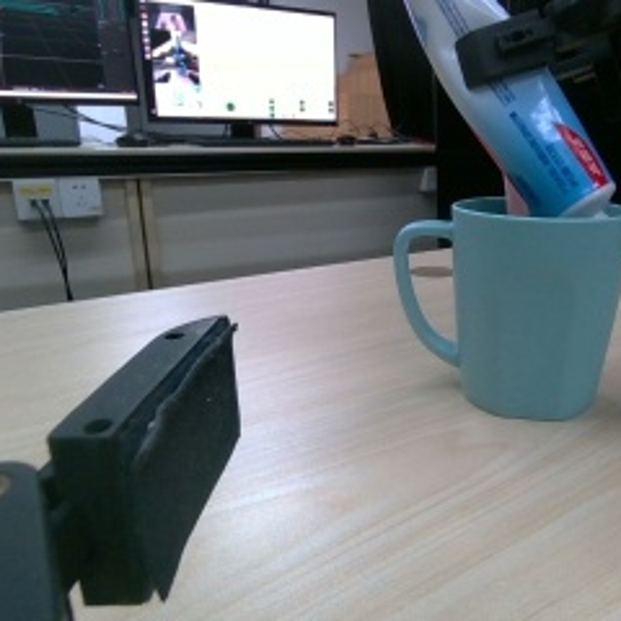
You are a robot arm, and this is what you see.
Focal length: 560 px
Which side edge, left or right, would the cup leave the frame through if it took the longest horizontal path out? Answer: left
Which side edge of the frame is the toothpaste tube farthest from: right or left? Answer: left
